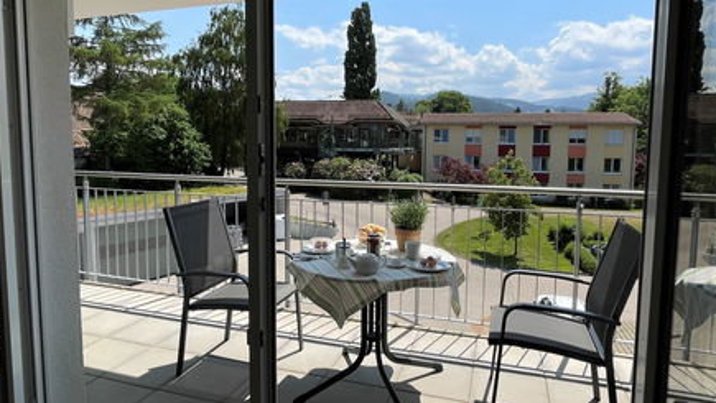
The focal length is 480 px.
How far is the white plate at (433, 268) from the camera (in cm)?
236.9
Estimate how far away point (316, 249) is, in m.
2.69
